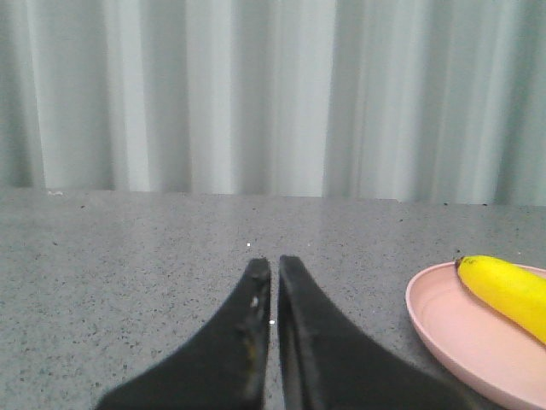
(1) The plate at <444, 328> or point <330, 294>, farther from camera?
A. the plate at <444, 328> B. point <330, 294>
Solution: B
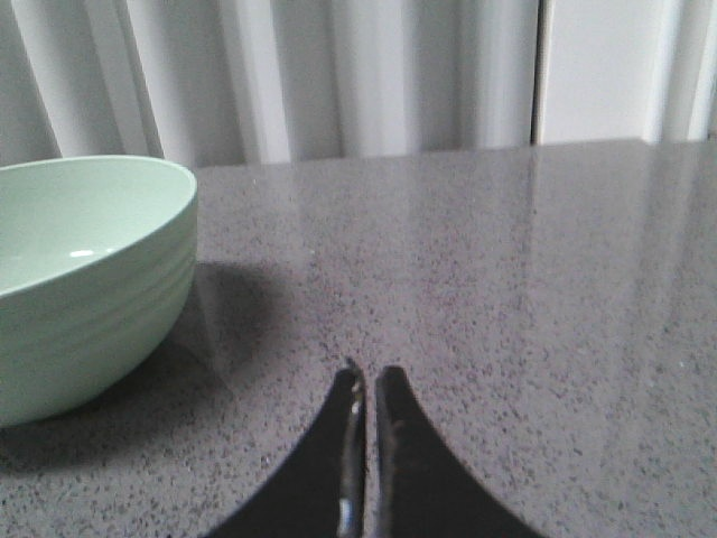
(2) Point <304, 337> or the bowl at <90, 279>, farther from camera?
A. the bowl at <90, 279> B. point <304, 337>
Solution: B
